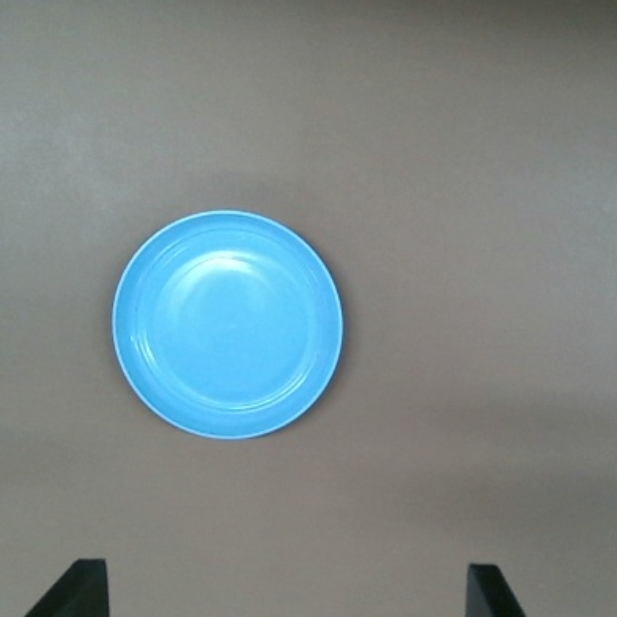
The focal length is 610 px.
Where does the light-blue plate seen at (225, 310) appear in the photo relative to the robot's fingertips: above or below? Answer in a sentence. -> In the photo, the light-blue plate seen at (225, 310) is above the robot's fingertips.
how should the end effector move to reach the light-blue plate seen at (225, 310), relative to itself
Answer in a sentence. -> In the end effector's own frame, reaching the light-blue plate takes a move of 81 millimeters to the left, 53 millimeters up and 388 millimeters forward.
